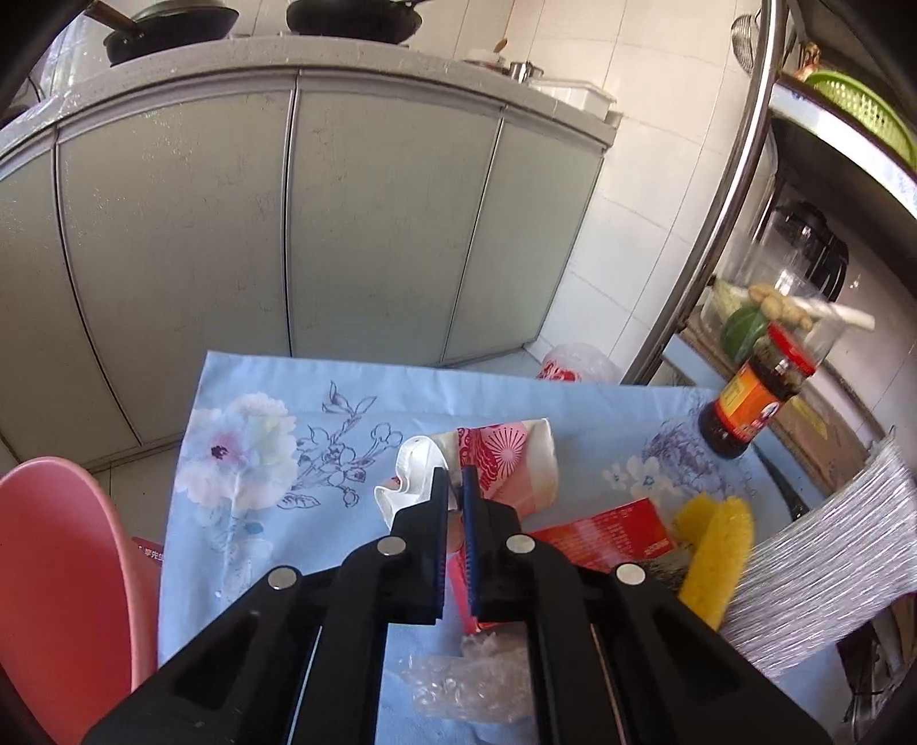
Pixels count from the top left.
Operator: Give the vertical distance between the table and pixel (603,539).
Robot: 2.6 cm
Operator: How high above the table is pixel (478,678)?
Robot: 4.3 cm
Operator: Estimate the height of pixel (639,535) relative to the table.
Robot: 2.5 cm
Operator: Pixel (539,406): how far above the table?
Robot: 0.0 cm
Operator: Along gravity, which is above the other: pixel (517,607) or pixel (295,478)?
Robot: pixel (517,607)
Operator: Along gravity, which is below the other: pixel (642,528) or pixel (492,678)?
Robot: pixel (642,528)
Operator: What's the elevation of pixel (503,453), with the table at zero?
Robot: 5.2 cm
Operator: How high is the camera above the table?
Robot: 18.4 cm
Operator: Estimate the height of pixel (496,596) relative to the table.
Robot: 10.8 cm
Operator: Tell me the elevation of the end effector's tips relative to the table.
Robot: 6.7 cm
